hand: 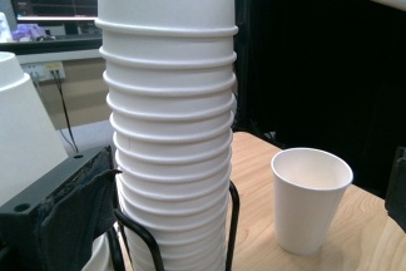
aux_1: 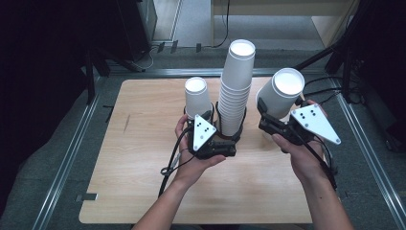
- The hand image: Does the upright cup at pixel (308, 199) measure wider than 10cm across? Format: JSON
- {"value": false}
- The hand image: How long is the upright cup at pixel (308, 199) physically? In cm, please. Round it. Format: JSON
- {"value_cm": 13}
